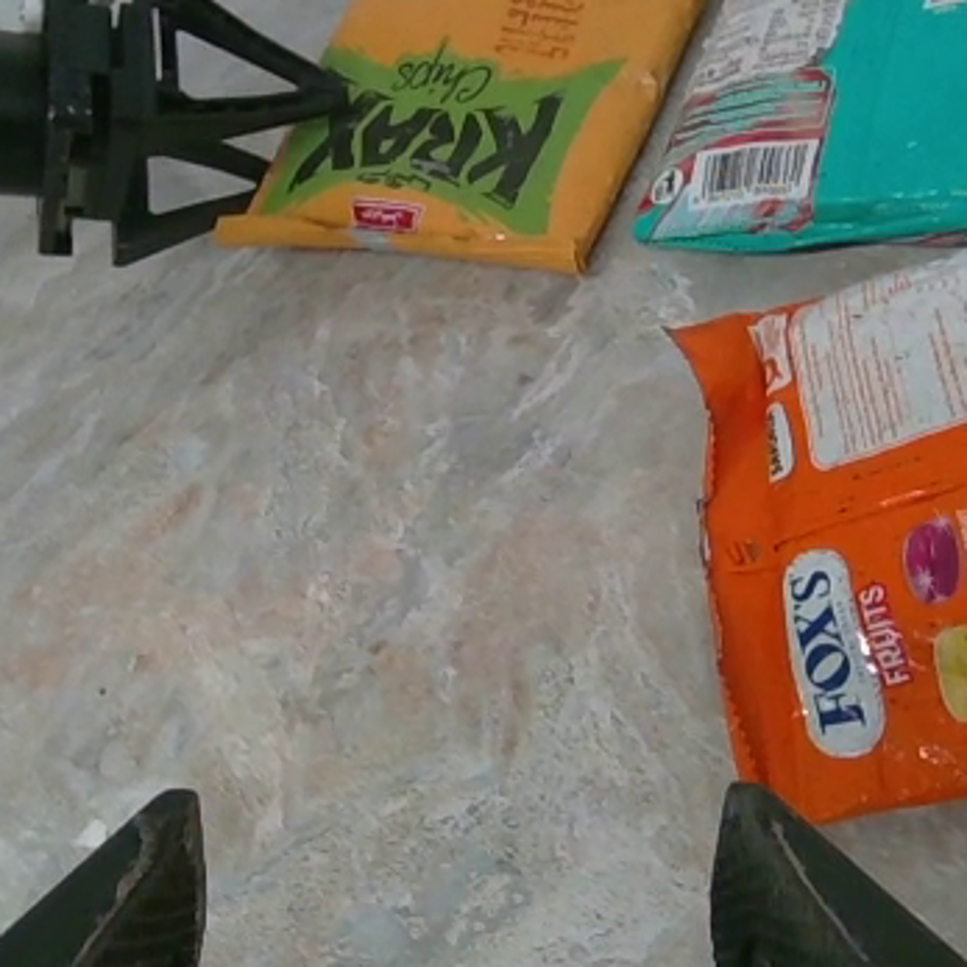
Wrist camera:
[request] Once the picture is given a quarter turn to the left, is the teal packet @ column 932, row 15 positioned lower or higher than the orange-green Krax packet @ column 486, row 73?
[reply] higher
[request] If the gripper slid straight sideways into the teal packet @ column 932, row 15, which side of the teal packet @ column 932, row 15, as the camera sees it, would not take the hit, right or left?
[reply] right
